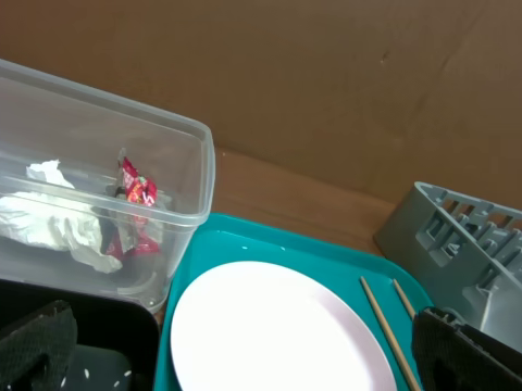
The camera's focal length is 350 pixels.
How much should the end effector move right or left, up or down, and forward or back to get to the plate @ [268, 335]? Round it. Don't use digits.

Two centimetres right / sixteen centimetres down / fifteen centimetres forward.

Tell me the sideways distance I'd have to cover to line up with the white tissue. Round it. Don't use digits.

Sixteen centimetres left.

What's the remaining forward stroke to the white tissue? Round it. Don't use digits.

Seventeen centimetres.

